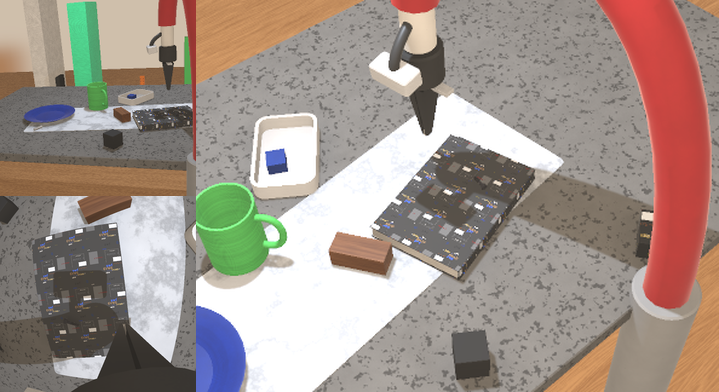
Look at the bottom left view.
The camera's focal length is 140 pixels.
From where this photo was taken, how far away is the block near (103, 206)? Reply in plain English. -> The block near (103, 206) has a depth from the camera of 18.6 cm.
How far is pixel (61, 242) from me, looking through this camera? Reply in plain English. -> From where the picture was taken, pixel (61, 242) is about 21.1 cm away.
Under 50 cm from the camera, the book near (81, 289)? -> Yes.
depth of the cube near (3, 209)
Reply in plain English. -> The range from the camera to the cube near (3, 209) is 20.2 cm.
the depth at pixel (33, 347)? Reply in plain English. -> Pixel (33, 347) has a depth from the camera of 27.1 cm.
